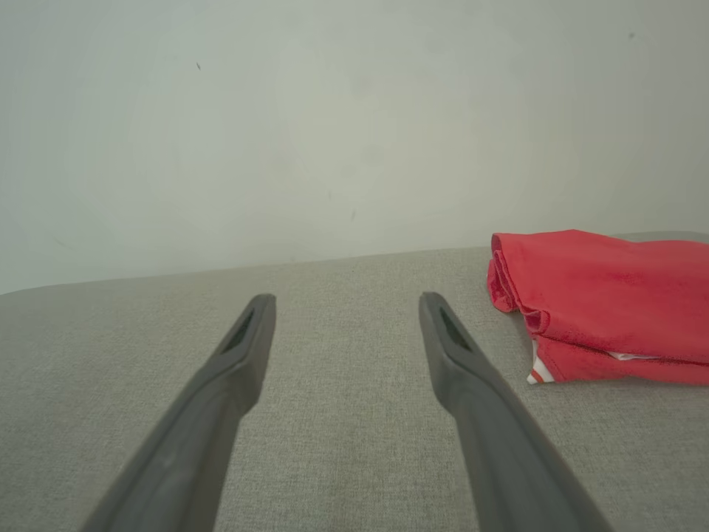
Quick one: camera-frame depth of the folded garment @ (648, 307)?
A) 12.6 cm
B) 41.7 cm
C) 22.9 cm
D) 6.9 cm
C)
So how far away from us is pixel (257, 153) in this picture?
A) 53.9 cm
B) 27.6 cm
A)
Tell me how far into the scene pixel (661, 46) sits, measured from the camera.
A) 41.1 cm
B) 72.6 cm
A)
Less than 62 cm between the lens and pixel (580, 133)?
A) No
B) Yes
B)
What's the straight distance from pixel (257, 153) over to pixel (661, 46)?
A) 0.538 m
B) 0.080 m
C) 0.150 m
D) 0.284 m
A)
